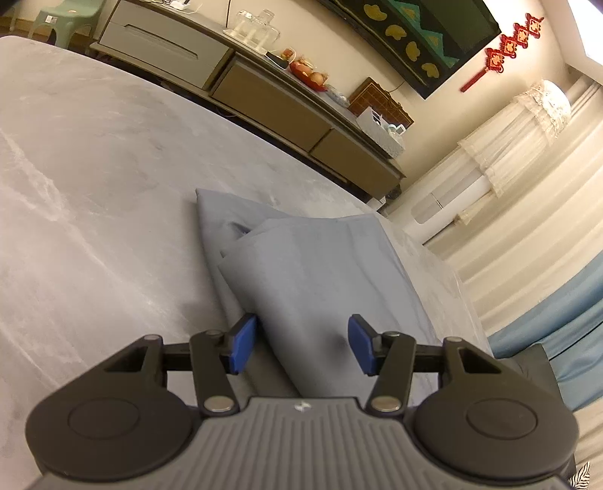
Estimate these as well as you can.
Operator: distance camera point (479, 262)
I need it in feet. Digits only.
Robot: 5.5
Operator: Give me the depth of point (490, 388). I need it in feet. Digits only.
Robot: 0.2
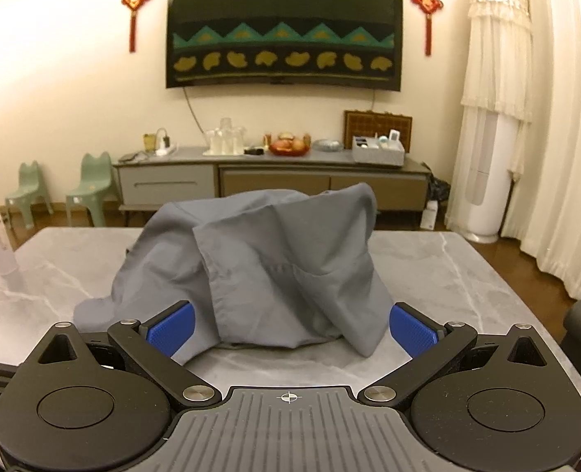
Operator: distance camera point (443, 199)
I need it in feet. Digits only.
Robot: 6.1
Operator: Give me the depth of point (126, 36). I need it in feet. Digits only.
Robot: 4.8
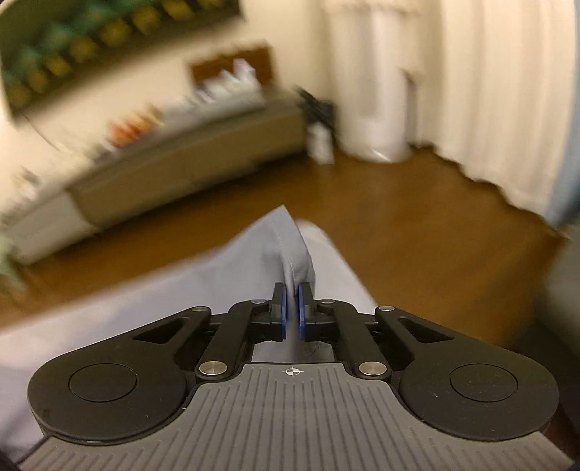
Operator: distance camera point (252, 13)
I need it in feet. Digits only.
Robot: 3.4
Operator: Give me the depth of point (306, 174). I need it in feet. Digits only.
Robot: 4.3
